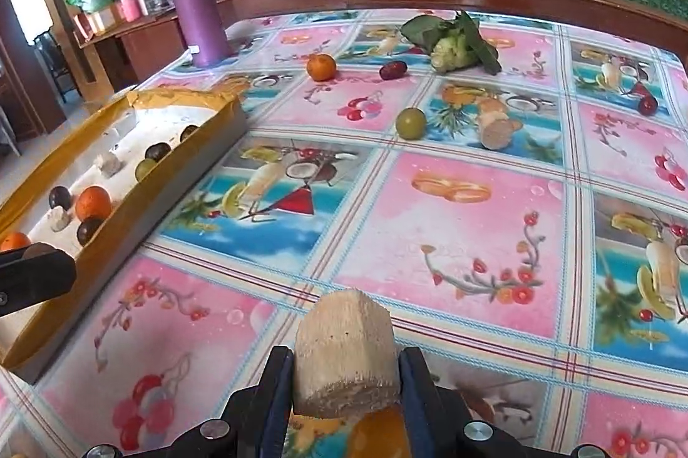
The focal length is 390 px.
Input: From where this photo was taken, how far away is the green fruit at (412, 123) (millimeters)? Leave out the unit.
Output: 279
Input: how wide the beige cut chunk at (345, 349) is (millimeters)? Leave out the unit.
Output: 31
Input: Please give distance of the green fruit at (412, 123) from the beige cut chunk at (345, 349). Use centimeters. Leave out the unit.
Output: 22.3
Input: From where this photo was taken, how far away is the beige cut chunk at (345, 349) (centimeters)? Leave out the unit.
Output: 10.5
